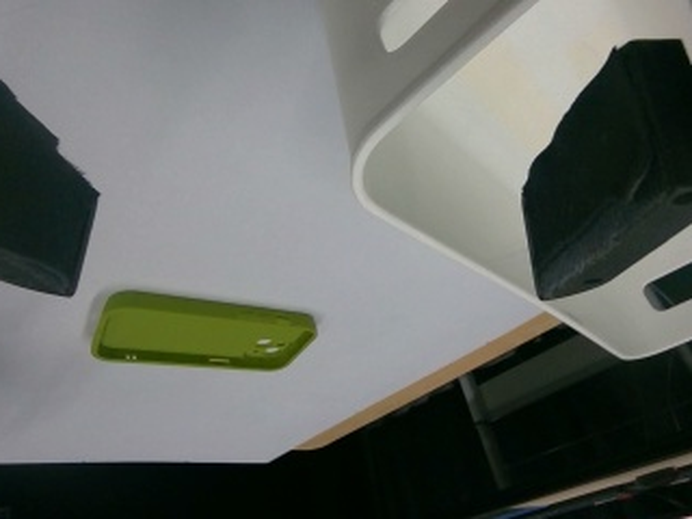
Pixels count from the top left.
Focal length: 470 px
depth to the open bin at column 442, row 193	7.1 inches
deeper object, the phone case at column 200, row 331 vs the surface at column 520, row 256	The phone case at column 200, row 331
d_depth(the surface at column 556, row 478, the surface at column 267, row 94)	35.4 inches
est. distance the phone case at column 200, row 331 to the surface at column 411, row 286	6.4 inches
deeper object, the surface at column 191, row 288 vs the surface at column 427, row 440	The surface at column 427, row 440
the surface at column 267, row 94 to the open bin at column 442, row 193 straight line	3.5 inches
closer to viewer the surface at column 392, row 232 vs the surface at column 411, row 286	The surface at column 392, row 232
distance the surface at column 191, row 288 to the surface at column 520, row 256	8.1 inches
